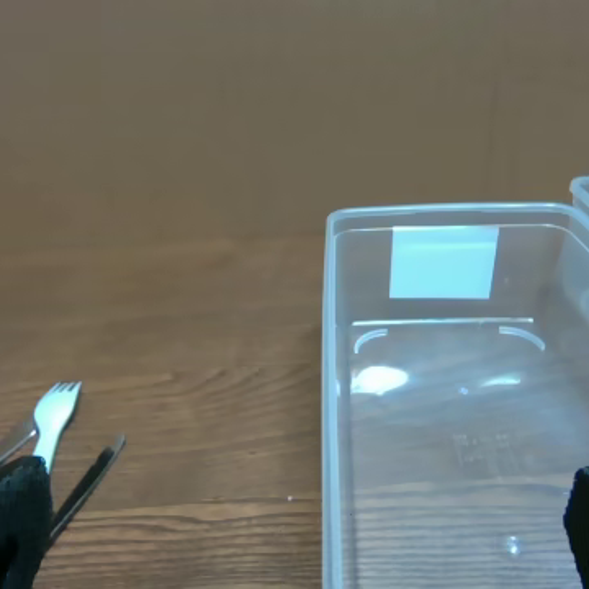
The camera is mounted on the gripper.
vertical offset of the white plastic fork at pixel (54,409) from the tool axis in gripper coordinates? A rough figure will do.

Move 0.16 m down.

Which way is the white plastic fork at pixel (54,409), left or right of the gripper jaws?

From what I can see, left.

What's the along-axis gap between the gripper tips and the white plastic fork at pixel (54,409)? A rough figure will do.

About 0.22 m, forward only.

